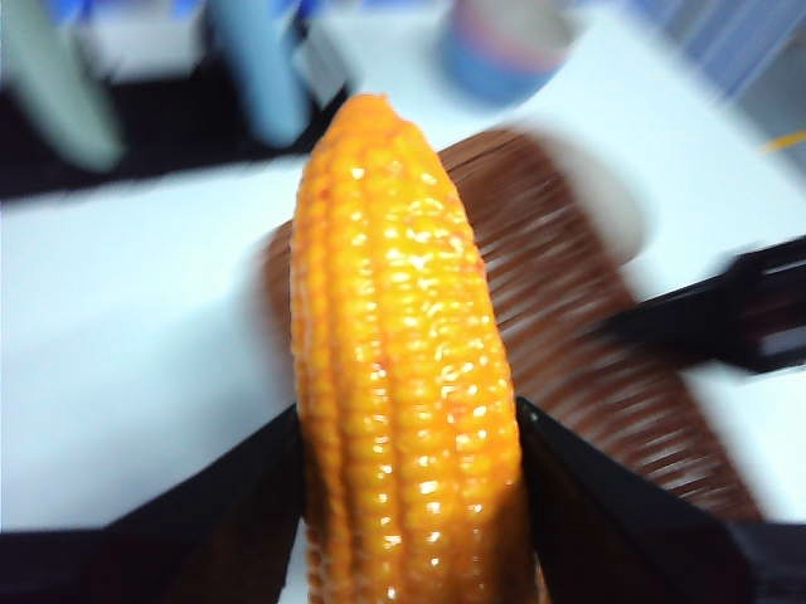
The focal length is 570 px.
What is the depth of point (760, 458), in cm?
50.8
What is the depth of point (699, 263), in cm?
65.2
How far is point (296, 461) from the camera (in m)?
0.114
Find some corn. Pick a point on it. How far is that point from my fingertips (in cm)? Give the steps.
Where the fingertips would meet: pixel (412, 418), depth ≈ 13.3 cm
Corn: pixel (416, 515), depth ≈ 9.8 cm
Ahead = object depth − fingertip depth = 9.8 − 13.3 = -3.5 cm
Right of the fingertips ≈ 0.1 cm
Down from the fingertips ≈ 0.9 cm
Distance = √(ahead² + right² + down²) = √((-3.5)² + 0.1² + 0.9²) = 3.6 cm
